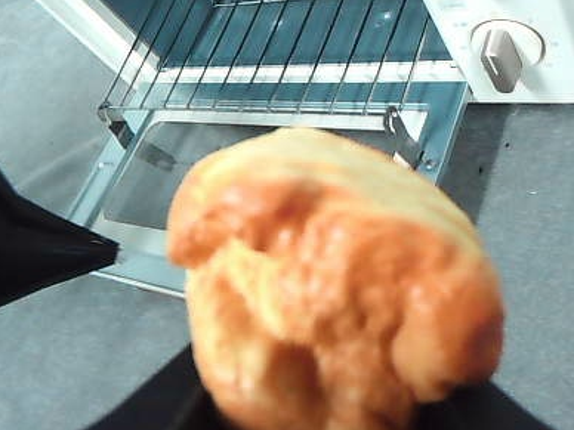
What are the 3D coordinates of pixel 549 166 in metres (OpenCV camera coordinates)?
(0.151, -0.028, 0.377)

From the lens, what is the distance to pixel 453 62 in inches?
14.79

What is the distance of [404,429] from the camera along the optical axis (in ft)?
0.283

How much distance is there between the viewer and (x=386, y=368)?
8.3 centimetres

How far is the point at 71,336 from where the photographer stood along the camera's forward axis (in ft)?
1.669

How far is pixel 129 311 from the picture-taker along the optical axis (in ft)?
1.613

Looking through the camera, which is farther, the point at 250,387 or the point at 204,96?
the point at 204,96

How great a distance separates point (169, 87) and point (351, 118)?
0.188 meters

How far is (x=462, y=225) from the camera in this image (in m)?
0.093

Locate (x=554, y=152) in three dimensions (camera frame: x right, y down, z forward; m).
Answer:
(0.154, -0.036, 0.379)

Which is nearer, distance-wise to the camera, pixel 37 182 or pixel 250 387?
pixel 250 387

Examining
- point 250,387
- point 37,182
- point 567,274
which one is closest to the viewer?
point 250,387

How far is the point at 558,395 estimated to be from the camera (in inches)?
12.58

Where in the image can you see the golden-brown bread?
(332,291)

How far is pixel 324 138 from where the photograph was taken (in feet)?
0.345

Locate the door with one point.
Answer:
(184, 175)

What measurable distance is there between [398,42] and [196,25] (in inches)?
7.72

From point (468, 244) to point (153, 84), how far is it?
48.6 centimetres

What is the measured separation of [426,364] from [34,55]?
772mm
